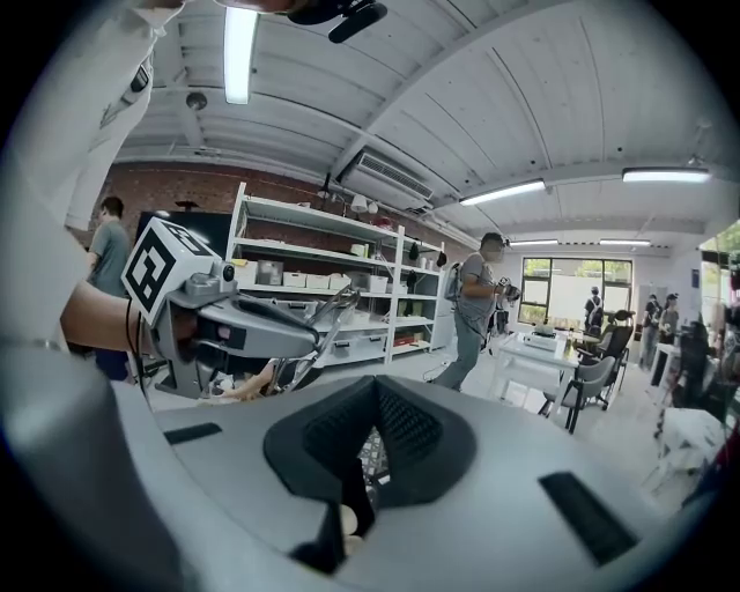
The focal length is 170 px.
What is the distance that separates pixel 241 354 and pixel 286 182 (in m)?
2.711

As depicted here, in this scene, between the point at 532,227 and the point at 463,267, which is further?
the point at 532,227

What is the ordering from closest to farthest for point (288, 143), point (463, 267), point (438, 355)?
point (463, 267)
point (288, 143)
point (438, 355)

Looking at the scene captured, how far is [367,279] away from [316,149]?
1.948 metres

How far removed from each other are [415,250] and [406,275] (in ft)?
1.481

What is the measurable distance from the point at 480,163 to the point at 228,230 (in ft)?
10.226

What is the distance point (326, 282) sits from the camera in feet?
6.260

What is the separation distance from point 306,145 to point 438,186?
7.052 feet

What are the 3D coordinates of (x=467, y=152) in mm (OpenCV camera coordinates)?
(1147, -1702, 1671)

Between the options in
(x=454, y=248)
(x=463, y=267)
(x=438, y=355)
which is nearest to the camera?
(x=463, y=267)

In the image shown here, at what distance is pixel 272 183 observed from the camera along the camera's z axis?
1933mm

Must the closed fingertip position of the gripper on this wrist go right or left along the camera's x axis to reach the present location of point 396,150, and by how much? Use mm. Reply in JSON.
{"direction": "right", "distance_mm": 248}

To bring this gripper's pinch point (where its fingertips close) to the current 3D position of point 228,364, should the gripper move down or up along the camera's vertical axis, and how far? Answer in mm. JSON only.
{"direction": "down", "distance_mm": 27}

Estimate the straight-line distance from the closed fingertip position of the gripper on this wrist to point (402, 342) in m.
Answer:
2.811

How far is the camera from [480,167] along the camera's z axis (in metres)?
1.878

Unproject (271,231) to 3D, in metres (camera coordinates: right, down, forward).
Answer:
(-1.355, -0.740, 1.994)

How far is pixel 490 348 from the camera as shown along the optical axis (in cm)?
326.4

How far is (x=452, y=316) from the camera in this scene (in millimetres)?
3432

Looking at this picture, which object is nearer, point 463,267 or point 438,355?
point 463,267

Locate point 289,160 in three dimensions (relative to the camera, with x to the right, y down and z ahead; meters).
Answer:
(-1.300, -1.949, 2.110)

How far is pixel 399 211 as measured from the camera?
301.7 centimetres

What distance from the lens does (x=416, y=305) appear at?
2973mm

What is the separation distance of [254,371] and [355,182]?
2687mm

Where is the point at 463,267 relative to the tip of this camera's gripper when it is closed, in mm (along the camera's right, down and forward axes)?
(805, -245, 1369)

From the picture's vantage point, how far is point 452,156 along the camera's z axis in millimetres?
1829

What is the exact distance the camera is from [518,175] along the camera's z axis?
5.760ft
